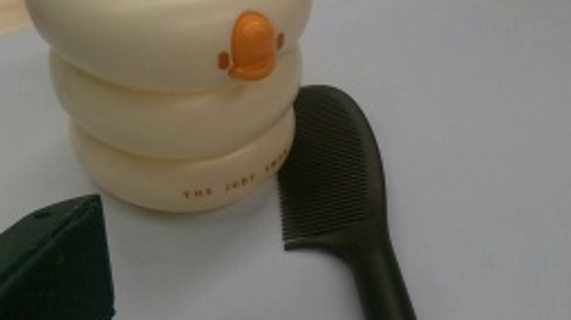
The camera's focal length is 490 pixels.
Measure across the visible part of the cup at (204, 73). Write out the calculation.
Actual size ≈ 9.4 cm
Edges: (52, 73), (301, 73)
Size in pixels = 301 - 52 = 249 px
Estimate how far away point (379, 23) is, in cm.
33.8
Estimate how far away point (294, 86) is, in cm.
19.7
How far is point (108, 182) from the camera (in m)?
0.20
